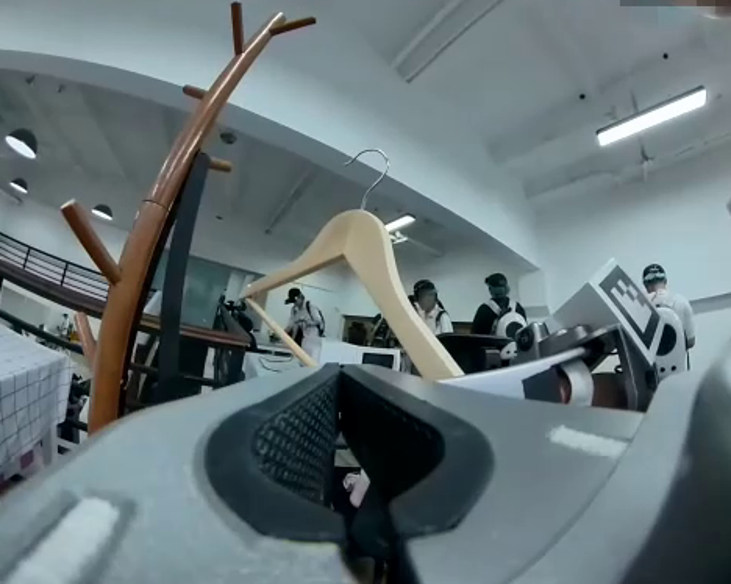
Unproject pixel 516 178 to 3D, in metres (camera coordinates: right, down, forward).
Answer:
(2.177, -1.505, 2.844)

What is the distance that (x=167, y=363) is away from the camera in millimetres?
204

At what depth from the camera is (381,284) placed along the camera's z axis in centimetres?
17.3

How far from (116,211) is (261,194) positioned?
3726mm

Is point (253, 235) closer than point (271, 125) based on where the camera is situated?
No

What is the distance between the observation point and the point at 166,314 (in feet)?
0.67

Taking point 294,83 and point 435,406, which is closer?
point 435,406

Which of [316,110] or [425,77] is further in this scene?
[425,77]

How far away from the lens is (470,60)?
1475 mm

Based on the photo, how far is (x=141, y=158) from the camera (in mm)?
2741

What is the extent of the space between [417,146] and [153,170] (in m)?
4.90

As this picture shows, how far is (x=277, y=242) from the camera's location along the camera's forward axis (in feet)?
17.04

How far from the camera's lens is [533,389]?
0.10 m

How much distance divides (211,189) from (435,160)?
4.21m

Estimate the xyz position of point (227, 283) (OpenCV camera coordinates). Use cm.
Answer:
(-320.4, -12.3, 493.8)

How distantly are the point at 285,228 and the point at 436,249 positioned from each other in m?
3.31

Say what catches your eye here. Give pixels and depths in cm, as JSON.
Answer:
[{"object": "metal hook", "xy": [374, 169], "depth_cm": 142.5}]

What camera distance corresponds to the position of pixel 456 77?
65.75 inches
